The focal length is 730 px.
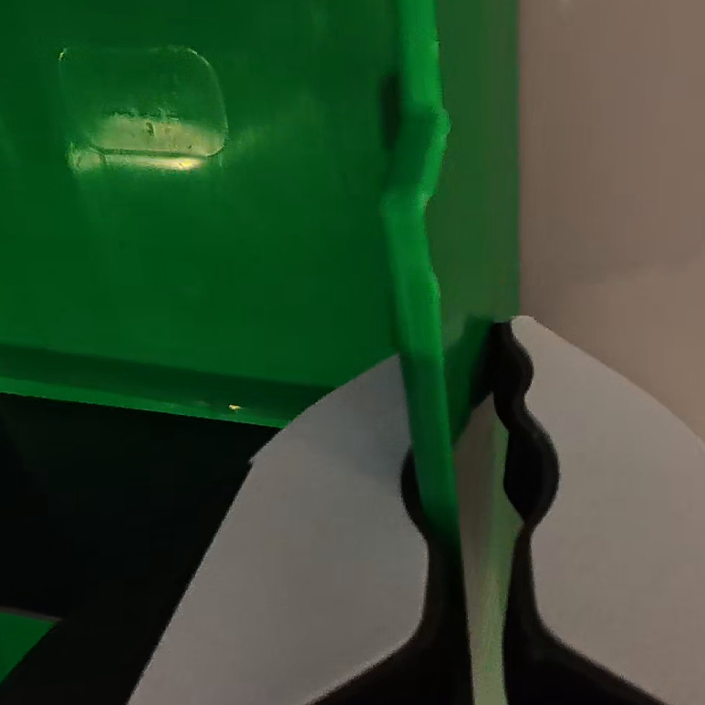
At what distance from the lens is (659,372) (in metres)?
0.174

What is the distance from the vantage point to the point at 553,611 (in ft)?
0.234

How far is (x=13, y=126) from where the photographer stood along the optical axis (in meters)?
0.209

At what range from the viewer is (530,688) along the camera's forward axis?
6.8cm

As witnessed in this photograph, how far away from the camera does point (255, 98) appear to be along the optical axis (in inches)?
7.04

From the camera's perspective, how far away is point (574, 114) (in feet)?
0.502
